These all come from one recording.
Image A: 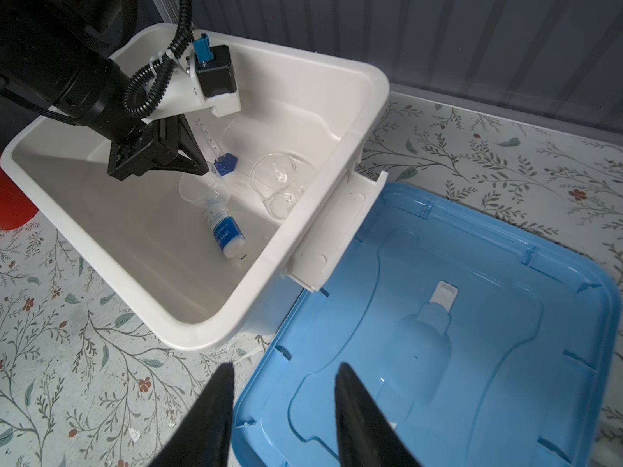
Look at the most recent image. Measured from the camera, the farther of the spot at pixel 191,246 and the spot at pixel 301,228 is the spot at pixel 191,246.
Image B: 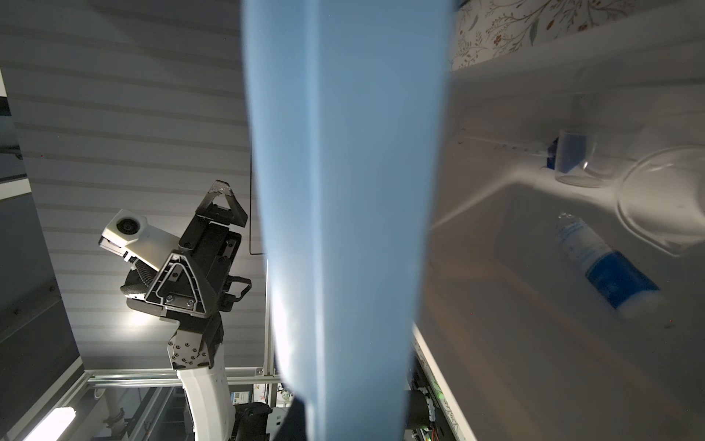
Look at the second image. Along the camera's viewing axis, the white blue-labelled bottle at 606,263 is 215mm out.
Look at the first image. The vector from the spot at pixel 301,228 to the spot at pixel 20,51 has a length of 217mm.
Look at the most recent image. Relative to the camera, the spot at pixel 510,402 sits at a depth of 190mm.
